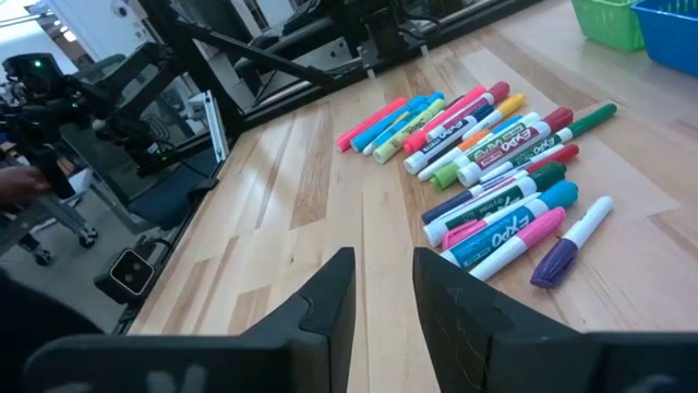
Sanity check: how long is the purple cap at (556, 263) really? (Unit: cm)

I make the purple cap at (556, 263) about 3.6 centimetres.

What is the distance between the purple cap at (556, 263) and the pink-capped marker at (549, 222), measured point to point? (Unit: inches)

It's about 1.4 inches.

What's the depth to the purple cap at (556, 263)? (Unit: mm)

The depth is 219 millimetres.

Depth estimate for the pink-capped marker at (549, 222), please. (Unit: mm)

It's roughly 245 millimetres from the lens.

